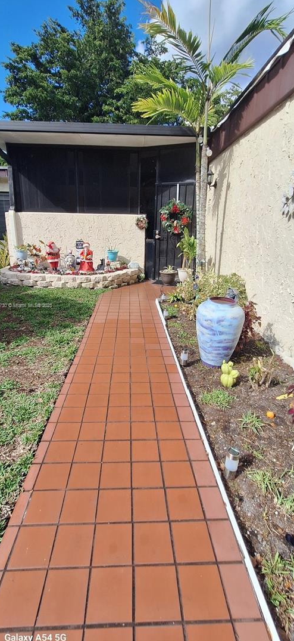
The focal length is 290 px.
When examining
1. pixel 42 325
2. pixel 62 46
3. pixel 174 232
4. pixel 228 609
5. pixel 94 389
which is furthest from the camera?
pixel 62 46

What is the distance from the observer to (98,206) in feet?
23.8

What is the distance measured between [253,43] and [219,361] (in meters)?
4.73

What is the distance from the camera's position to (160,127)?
18.2 feet

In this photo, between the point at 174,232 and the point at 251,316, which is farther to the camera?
the point at 174,232

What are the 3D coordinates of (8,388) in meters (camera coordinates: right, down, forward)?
(-1.26, 0.61, 2.67)

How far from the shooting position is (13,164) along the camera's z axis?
7115 millimetres

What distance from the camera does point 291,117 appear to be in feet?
9.22

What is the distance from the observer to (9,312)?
4.81 meters

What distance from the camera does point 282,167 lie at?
3.02 metres

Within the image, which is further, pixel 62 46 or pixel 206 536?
pixel 62 46

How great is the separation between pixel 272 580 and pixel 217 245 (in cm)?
491

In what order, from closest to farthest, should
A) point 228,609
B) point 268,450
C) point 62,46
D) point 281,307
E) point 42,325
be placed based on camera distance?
1. point 228,609
2. point 268,450
3. point 281,307
4. point 42,325
5. point 62,46

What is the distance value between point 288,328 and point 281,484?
1702 mm

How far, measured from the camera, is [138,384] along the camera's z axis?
2770 millimetres

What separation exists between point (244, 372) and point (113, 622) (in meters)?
2.17

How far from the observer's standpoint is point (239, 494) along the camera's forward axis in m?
1.69

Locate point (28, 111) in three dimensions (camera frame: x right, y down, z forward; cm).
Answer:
(-629, -1104, 1478)

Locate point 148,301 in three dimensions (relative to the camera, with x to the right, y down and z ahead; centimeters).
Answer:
(3, -38, 560)

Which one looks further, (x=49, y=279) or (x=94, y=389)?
(x=49, y=279)

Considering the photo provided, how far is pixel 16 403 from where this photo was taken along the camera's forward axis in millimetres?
2452

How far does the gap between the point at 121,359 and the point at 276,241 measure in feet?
7.16

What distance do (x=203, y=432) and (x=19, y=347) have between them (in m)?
2.43
